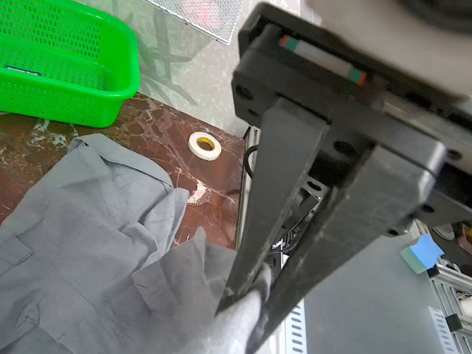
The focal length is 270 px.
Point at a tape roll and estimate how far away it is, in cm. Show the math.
Pixel: (205, 145)
Edge pixels: (189, 137), (219, 154)
Size in pixels = √((219 − 189)² + (154 − 137)²) = 34 px
Real size ≈ 7.4 cm
Distance from the camera = focal length × real size / size in pixels = 270 × 7.4 / 34 = 58.8 cm
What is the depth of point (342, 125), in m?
0.085
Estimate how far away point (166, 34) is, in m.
0.593
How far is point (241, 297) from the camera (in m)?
0.097
